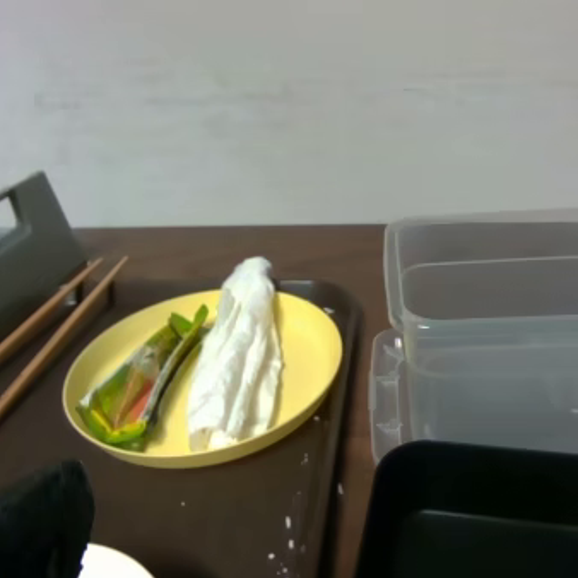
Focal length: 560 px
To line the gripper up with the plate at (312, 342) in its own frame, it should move 3.5cm left and 12.1cm down.
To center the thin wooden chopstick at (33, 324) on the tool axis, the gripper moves 26.6cm left and 12.9cm down.
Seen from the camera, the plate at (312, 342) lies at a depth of 40.4cm.
